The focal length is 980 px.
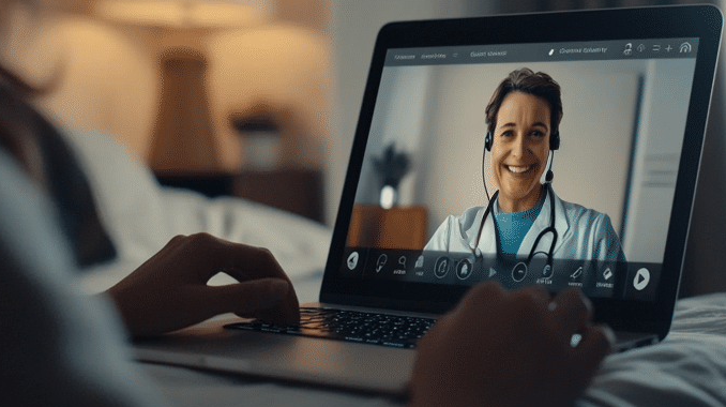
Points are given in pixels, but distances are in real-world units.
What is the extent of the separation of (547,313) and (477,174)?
0.34 metres

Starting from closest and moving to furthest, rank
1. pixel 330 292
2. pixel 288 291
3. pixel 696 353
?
pixel 696 353, pixel 288 291, pixel 330 292

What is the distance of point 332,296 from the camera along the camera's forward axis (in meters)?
0.94

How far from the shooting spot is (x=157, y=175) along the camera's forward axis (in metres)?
2.79

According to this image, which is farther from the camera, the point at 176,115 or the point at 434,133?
the point at 176,115

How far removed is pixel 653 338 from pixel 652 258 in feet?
0.26

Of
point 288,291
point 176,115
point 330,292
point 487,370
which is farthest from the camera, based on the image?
point 176,115

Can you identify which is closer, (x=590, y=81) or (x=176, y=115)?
(x=590, y=81)

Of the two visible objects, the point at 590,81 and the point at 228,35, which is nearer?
the point at 590,81

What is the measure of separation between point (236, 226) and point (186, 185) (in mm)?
1117

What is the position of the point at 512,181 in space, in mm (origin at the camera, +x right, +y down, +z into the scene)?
(127, -20, 860)

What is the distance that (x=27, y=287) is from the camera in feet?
0.95

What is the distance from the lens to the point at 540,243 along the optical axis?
86cm

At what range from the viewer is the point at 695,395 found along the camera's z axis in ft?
1.87

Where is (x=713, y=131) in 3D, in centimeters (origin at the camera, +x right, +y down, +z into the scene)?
(86, -18, 251)

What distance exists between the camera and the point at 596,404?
22.2 inches

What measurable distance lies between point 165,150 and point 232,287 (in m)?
2.24

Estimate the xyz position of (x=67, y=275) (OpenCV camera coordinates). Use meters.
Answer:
(-0.10, 0.02, 0.33)

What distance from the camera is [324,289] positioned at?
3.10 feet

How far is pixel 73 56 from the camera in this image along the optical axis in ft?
9.83

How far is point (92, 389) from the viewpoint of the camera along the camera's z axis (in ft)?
0.97

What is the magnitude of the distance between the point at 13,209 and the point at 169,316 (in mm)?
467

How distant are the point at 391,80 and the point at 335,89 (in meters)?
2.06
